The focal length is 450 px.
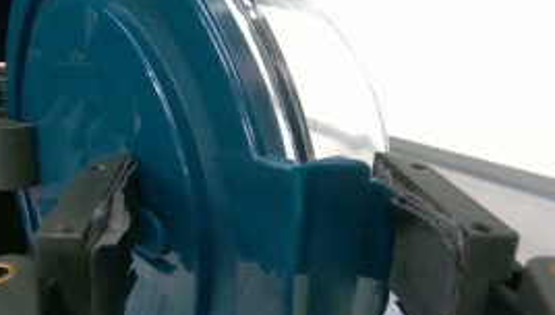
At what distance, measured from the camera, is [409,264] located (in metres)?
0.081

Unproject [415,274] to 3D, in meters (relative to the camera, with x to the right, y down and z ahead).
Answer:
(0.023, 0.020, 0.080)

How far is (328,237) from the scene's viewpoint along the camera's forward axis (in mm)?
69

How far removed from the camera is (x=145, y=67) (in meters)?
0.086

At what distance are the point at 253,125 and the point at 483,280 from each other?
41 mm

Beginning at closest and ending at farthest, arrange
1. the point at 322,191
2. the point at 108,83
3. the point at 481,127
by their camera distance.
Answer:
the point at 322,191
the point at 108,83
the point at 481,127

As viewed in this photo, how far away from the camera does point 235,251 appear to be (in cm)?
7.7

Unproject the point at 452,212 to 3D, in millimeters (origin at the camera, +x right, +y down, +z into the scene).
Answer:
(26, 8, 73)

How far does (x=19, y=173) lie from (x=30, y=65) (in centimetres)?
3.8

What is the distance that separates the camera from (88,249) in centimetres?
6.1

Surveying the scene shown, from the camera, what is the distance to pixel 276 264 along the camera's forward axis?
0.070 meters

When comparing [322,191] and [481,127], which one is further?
[481,127]

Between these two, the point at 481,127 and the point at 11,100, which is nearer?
the point at 11,100

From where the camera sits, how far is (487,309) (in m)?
0.071

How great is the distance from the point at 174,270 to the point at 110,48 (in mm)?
50

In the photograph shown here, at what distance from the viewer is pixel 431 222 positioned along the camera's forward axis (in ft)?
0.246

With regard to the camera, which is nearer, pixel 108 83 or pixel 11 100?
pixel 108 83

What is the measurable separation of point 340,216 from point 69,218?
0.134ft

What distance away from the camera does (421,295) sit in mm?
78

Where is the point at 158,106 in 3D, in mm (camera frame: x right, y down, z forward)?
(-23, -10, 84)

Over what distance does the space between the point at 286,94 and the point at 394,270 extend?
0.124ft

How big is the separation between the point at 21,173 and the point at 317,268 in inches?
4.97

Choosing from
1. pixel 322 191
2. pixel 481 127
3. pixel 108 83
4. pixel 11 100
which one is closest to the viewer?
pixel 322 191
